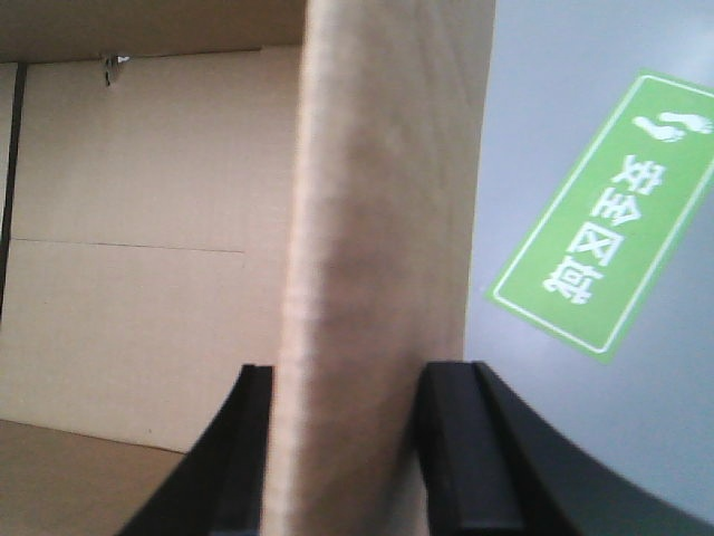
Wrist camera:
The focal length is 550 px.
- the point at (407, 504) depth: 115 mm
- the point at (542, 507) depth from viewpoint: 67 mm
- line length the point at (542, 507) to the point at (215, 501): 41 mm
